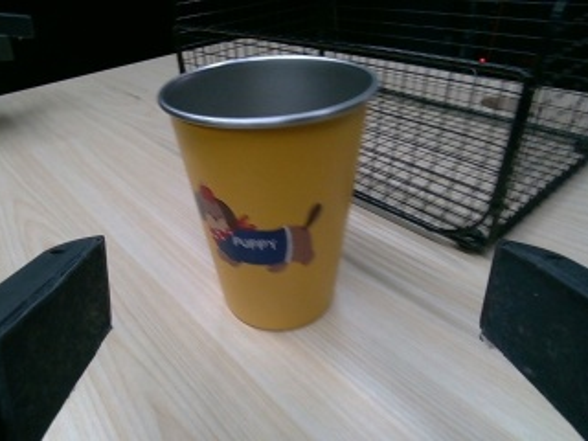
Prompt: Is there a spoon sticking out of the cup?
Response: No, there isn't.

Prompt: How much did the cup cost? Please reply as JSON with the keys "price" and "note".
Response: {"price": null, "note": "The photo can't show what the cup cost."}

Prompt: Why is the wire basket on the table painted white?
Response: The wire basket isn't white; it's black.

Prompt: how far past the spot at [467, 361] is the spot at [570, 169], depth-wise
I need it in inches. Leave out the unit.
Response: 4.8

